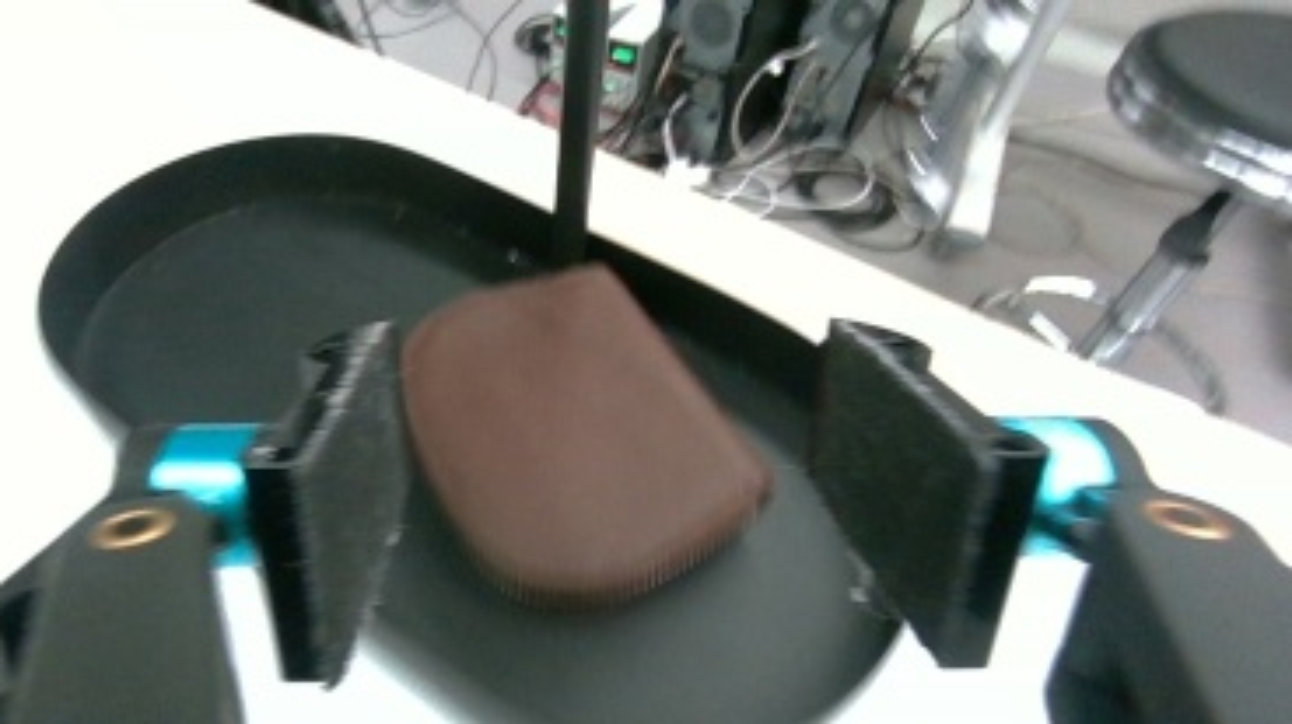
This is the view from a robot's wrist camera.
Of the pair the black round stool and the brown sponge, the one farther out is the black round stool.
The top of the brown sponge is 32 millimeters above the work surface.
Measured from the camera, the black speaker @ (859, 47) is 1383 millimeters away.
